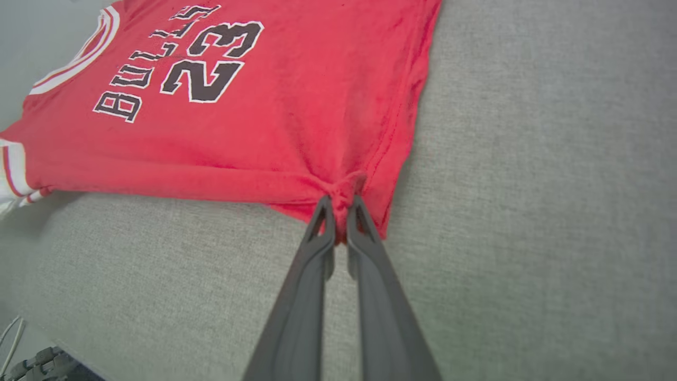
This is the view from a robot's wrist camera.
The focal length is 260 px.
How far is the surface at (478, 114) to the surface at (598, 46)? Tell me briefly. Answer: The 3D distance between the surface at (478, 114) and the surface at (598, 46) comes to 99 mm.
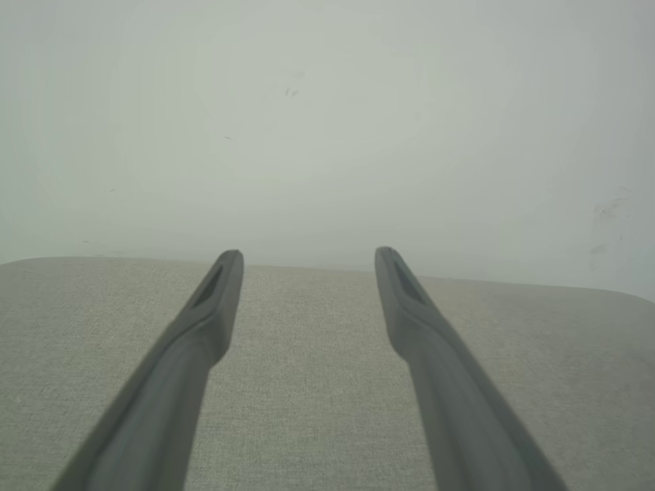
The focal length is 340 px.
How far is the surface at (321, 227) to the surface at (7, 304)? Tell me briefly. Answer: The 3D distance between the surface at (321, 227) and the surface at (7, 304) comes to 481 mm.
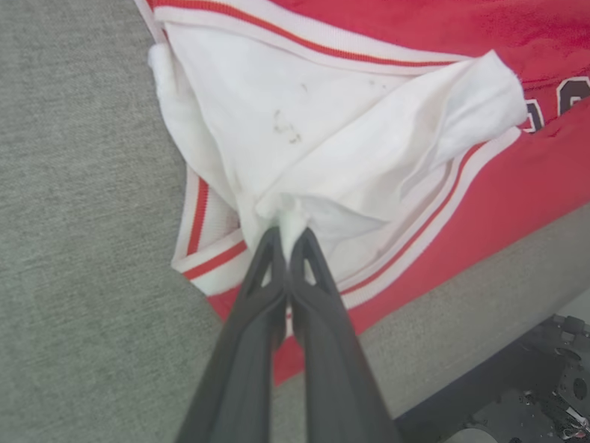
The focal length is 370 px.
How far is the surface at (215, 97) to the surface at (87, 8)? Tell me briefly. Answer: The 3D distance between the surface at (215, 97) and the surface at (87, 8) comes to 65 mm.
